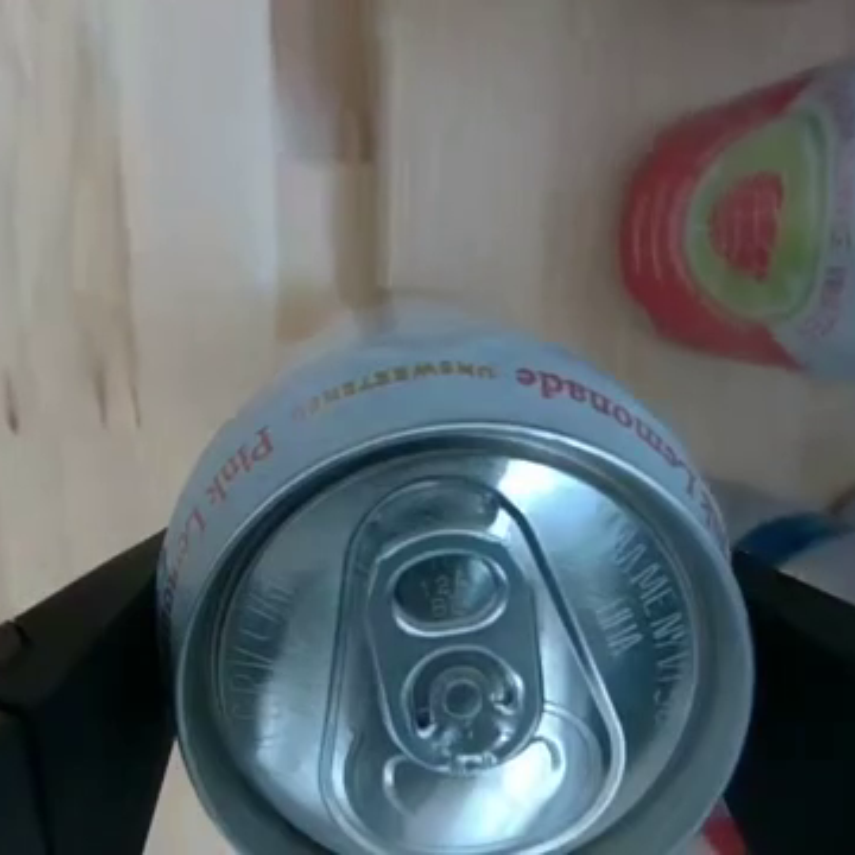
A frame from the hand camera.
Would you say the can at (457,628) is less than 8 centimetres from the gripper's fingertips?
Yes
